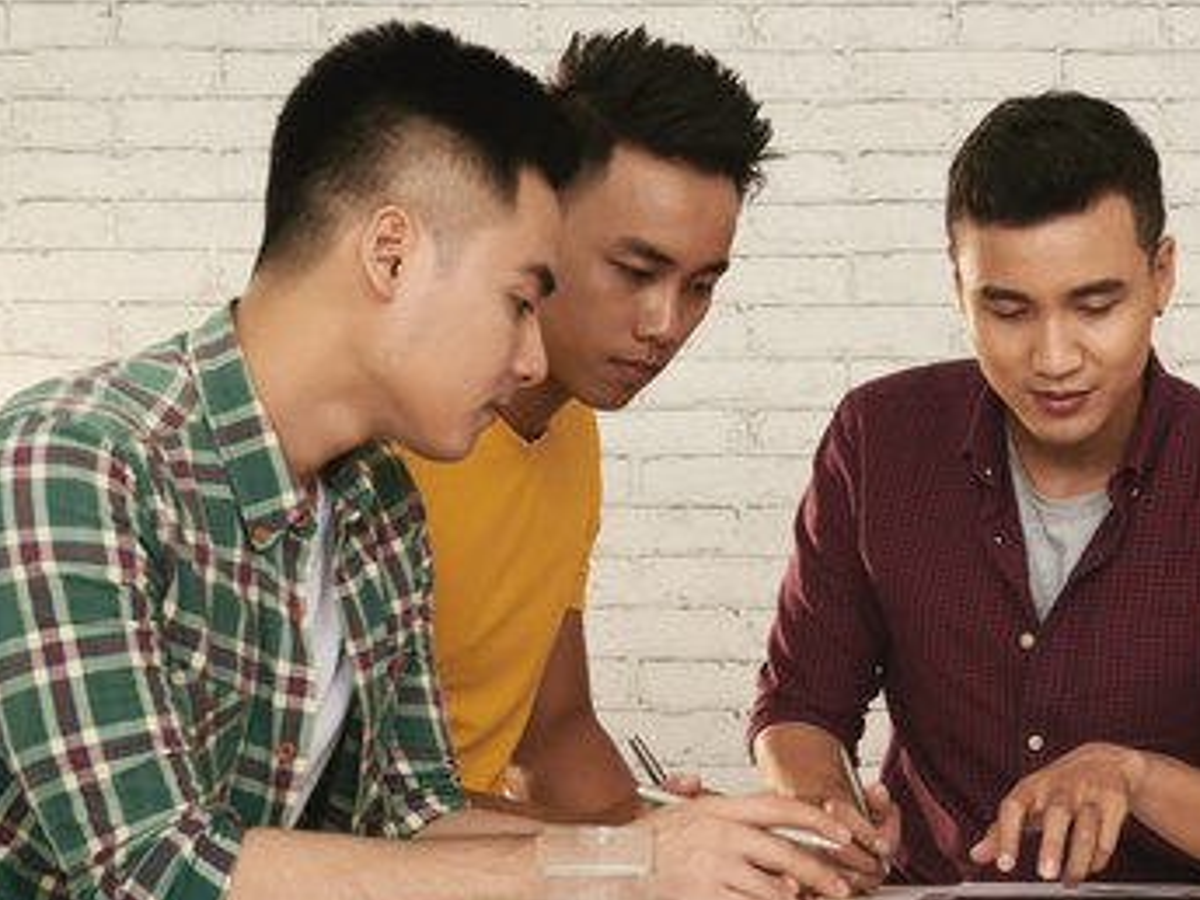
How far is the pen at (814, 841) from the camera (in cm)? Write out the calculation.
Opposite edges: (626, 738), (839, 851)
Physical size across the view ≈ 15.1 cm
Size in the image = √((839 − 626)² + (851 − 738)²) = 241 px
Focal length ≈ 2890 px
Distance from the camera = focal length × physical size ÷ size in the image = 2890 × 15.1 ÷ 241 = 181.1 cm
